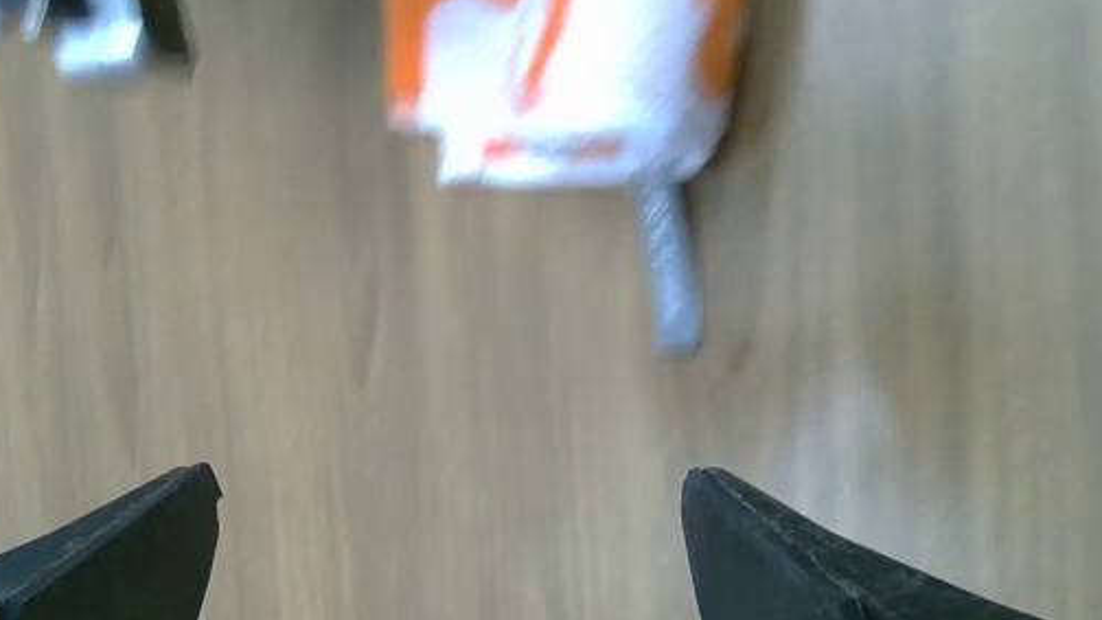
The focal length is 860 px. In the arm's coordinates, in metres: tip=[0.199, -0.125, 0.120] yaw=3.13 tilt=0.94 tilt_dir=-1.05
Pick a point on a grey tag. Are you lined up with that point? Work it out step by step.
Grey tag: at (669, 279)
Spot straight below the gripper: (682, 407)
Error right in the picture ≈ -0.004 m
Error up in the picture ≈ 0.035 m
Picture right, in the arm's axes = (cos(yaw), sin(yaw)) = (cos(3.13), sin(3.13)) = (-1.000, 0.012)
Picture up, in the arm's axes = (-sin(yaw), cos(yaw)) = (-0.012, -1.000)
Move = error right × picture right + error up × picture up = -0.004 × (-1.000, 0.012) + 0.035 × (-0.012, -1.000) = (0.004, -0.035) m
Target = tip + move = (0.199, -0.125) + (0.004, -0.035) = (0.203, -0.160) m
Distance to move = √(0.004² + (-0.035)²) = 0.035 m
Lined up (within 0.02 m)? 0.035 ≥ 0.02, so no
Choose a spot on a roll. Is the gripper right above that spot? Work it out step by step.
Roll: at (575, 3)
Spot straight below the gripper: (682, 407)
Error right in the picture ≈ -0.010 m
Error up in the picture ≈ 0.098 m
Picture right, in the arm's axes = (cos(yaw), sin(yaw)) = (cos(3.13), sin(3.13)) = (-1.000, 0.012)
Picture up, in the arm's axes = (-sin(yaw), cos(yaw)) = (-0.012, -1.000)
Move = error right × picture right + error up × picture up = -0.010 × (-1.000, 0.012) + 0.098 × (-0.012, -1.000) = (0.009, -0.098) m
Target = tip + move = (0.199, -0.125) + (0.009, -0.098) = (0.208, -0.223) m
Distance to move = √(0.009² + (-0.098)²) = 0.098 m
Lined up (within 0.02 m)? 0.098 ≥ 0.02, so no
